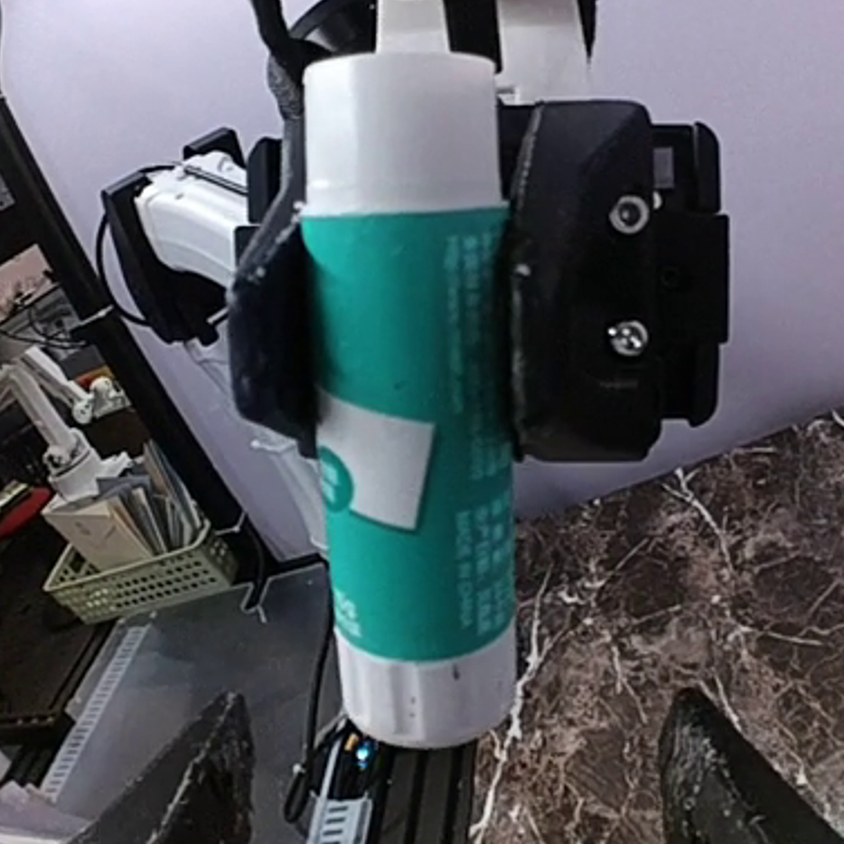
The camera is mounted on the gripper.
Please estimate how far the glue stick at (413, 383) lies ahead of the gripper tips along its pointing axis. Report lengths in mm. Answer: 6 mm
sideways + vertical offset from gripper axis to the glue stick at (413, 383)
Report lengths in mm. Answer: left: 4 mm and up: 50 mm
